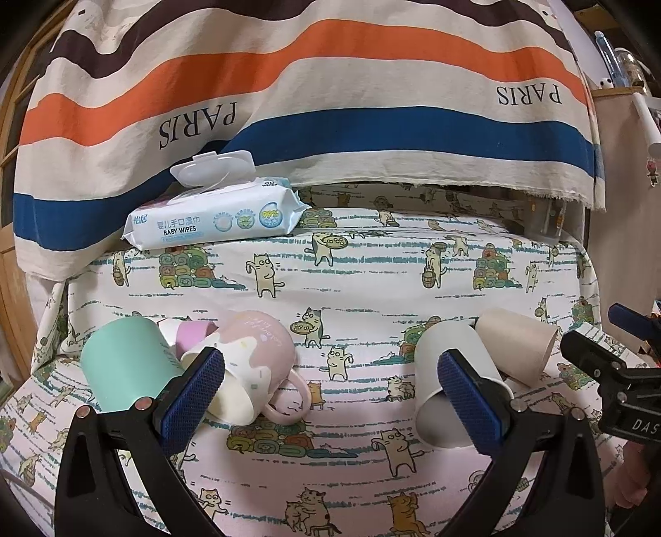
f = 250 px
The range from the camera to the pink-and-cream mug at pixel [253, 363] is 18.8 cm.
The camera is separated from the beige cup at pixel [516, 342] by 22.8 cm.
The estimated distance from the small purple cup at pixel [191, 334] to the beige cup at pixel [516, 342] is 36.4 cm.
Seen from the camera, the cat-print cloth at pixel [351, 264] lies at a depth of 27.9 cm.
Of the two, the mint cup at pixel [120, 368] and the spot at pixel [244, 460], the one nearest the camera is the mint cup at pixel [120, 368].
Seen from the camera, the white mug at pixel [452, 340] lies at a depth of 21.0 cm.
